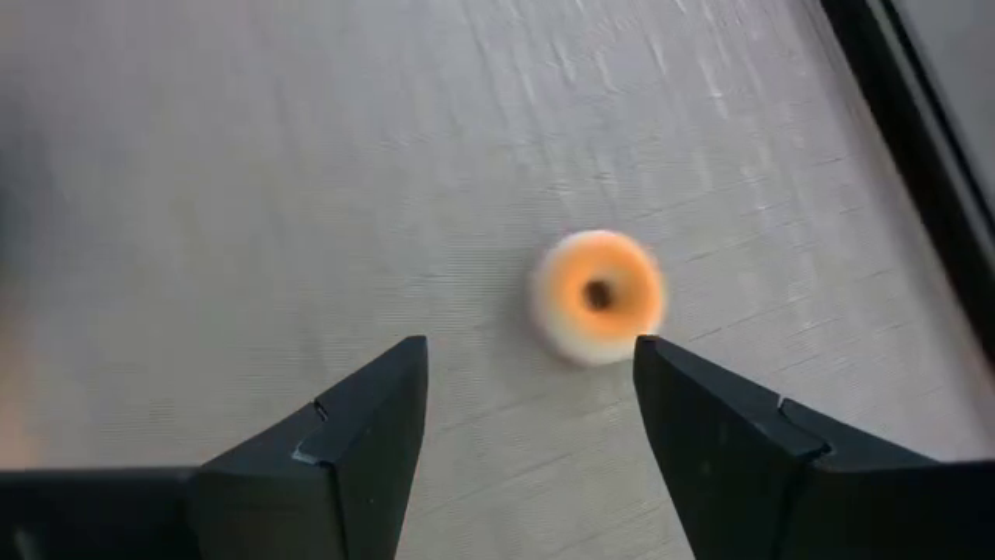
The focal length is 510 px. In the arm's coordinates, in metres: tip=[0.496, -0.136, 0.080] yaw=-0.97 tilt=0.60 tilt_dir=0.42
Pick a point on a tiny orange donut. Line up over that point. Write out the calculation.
Tiny orange donut: at (596, 296)
Spot straight below the gripper: (496, 377)
Gap right in the picture ≈ 0.036 m
Gap up in the picture ≈ 0.030 m
Picture right, in the arm's axes = (cos(yaw), sin(yaw)) = (cos(-0.97), sin(-0.97)) = (0.565, -0.825)
Picture up, in the arm's axes = (-sin(yaw), cos(yaw)) = (0.825, 0.565)
Move = gap right × picture right + gap up × picture up = 0.036 × (0.565, -0.825) + 0.030 × (0.825, 0.565) = (0.045, -0.013) m
New position = tip + move = (0.496, -0.136) + (0.045, -0.013) = (0.541, -0.149) m
Distance to move = √(0.045² + (-0.013)²) = 0.047 m
Lined up already (within 0.02 m)? 0.047 ≥ 0.02, so no
